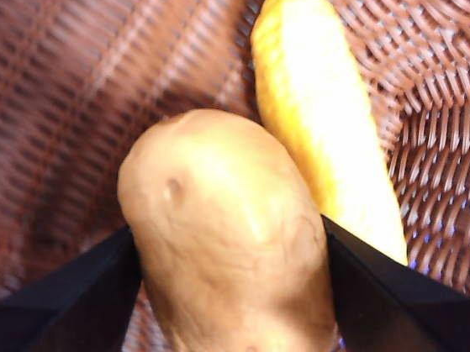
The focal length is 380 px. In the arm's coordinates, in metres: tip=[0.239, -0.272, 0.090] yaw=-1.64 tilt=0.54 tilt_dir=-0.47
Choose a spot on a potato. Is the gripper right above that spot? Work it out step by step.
Potato: pixel (229, 227)
Spot straight below the gripper: (231, 228)
Gap right in the image: about -0.010 m
Gap up in the image: about 0.003 m
Image right, in the arm's axes = (cos(yaw), sin(yaw)) = (cos(-1.64), sin(-1.64)) = (-0.069, -0.998)
Image up, in the arm's axes = (-sin(yaw), cos(yaw)) = (0.998, -0.069)
Move = gap right * image right + gap up * image up = -0.010 * (-0.069, -0.998) + 0.003 * (0.998, -0.069) = (0.004, 0.010) m
Goal = tip + move = (0.239, -0.272) + (0.004, 0.010) = (0.243, -0.262) m
Distance to move = sqrt(0.004^2 + 0.010^2) = 0.011 m
Lined up (within 0.02 m)? 0.011 < 0.02, so yes
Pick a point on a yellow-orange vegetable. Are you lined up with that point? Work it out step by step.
Yellow-orange vegetable: pixel (326, 117)
Spot straight below the gripper: (231, 228)
Gap right in the image: about 0.035 m
Gap up in the image: about 0.041 m
Image right, in the arm's axes = (cos(yaw), sin(yaw)) = (cos(-1.64), sin(-1.64)) = (-0.069, -0.998)
Image up, in the arm's axes = (-sin(yaw), cos(yaw)) = (0.998, -0.069)
Move = gap right * image right + gap up * image up = 0.035 * (-0.069, -0.998) + 0.041 * (0.998, -0.069) = (0.039, -0.038) m
Goal = tip + move = (0.239, -0.272) + (0.039, -0.038) = (0.278, -0.310) m
Distance to move = sqrt(0.039^2 + (-0.038)^2) = 0.054 m
Lined up (within 0.02 m)? 0.054 >= 0.02, so no
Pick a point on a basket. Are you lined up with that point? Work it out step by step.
Basket: pixel (66, 75)
Spot straight below the gripper: (231, 228)
Gap right in the image: about -0.059 m
Gap up in the image: about 0.058 m
Image right, in the arm's axes = (cos(yaw), sin(yaw)) = (cos(-1.64), sin(-1.64)) = (-0.069, -0.998)
Image up, in the arm's axes = (-sin(yaw), cos(yaw)) = (0.998, -0.069)
Move = gap right * image right + gap up * image up = -0.059 * (-0.069, -0.998) + 0.058 * (0.998, -0.069) = (0.062, 0.055) m
Goal = tip + move = (0.239, -0.272) + (0.062, 0.055) = (0.301, -0.217) m
Distance to move = sqrt(0.062^2 + 0.055^2) = 0.083 m
Lined up (within 0.02 m)? 0.083 >= 0.02, so no
